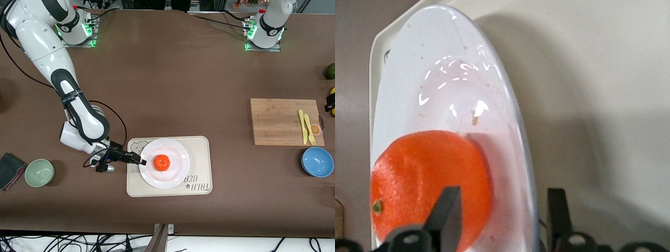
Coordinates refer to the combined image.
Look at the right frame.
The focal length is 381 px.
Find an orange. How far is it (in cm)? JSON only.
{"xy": [431, 189], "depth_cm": 19.3}
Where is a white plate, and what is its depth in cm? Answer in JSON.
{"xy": [450, 81], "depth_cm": 25.6}
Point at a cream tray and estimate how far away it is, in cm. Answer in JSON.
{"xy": [605, 31], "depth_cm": 16.9}
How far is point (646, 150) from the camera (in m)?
0.150
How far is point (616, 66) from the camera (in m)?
0.163
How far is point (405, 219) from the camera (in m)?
0.191
